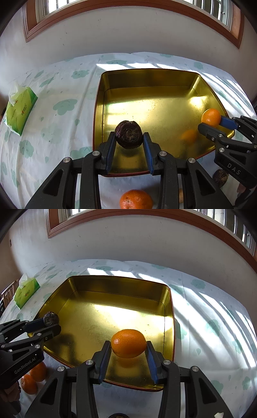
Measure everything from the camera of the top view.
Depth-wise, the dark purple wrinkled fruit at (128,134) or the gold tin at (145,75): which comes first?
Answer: The dark purple wrinkled fruit
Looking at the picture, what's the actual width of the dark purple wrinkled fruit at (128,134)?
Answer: 0.032 m
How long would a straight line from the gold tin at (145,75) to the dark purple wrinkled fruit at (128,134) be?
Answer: 0.134 m
